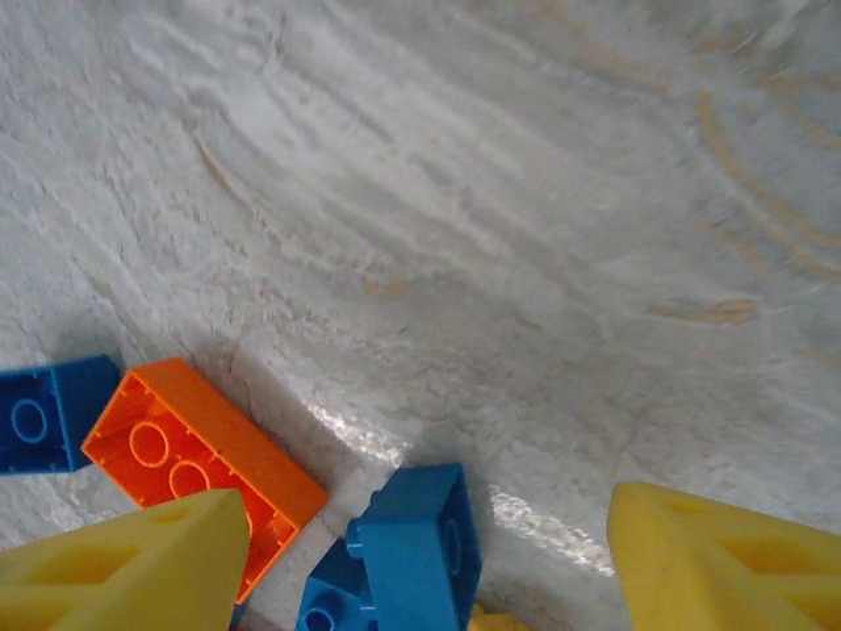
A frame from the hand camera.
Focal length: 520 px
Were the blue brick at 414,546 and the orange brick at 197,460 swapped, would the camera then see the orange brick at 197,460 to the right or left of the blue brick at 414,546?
Right.

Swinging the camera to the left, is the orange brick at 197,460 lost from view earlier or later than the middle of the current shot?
Later.

